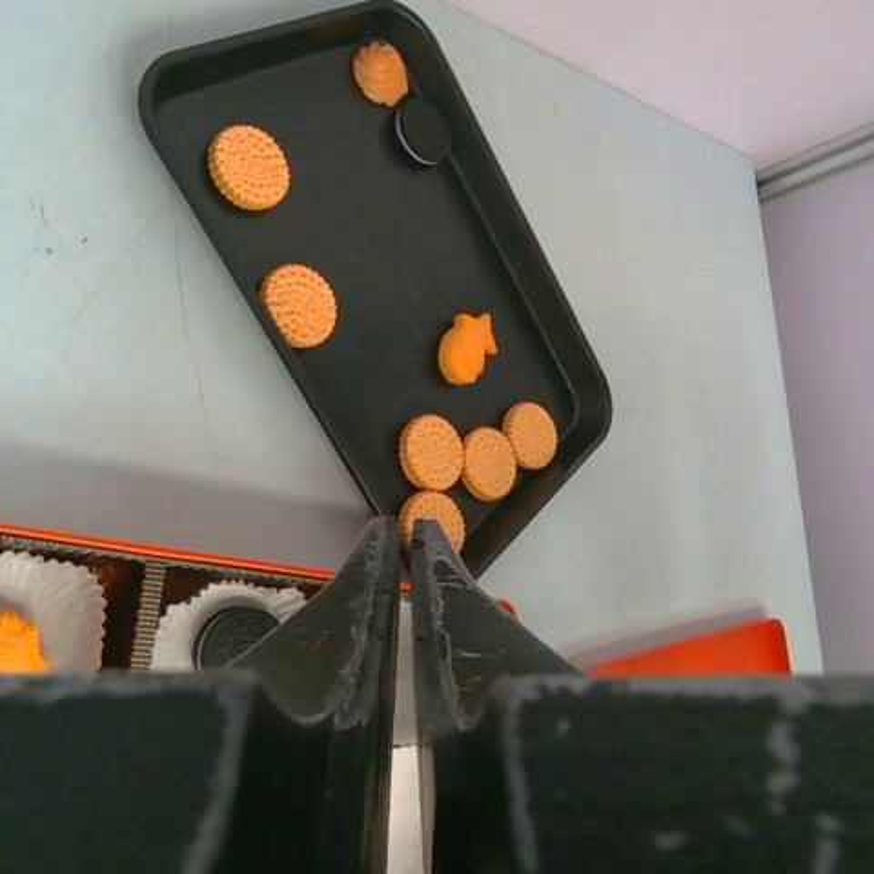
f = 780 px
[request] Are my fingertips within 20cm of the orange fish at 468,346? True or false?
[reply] False.
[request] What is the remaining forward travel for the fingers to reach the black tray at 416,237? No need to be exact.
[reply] 0.36m.
